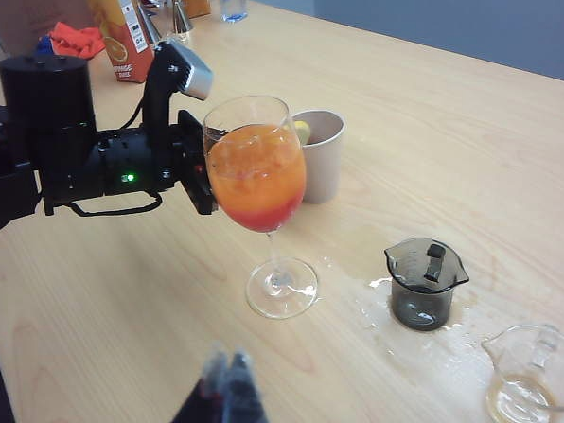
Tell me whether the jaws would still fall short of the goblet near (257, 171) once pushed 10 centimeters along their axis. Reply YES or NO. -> YES
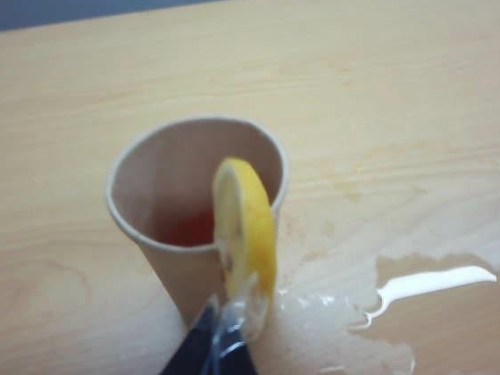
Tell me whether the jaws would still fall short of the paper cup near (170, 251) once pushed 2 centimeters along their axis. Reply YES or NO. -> YES
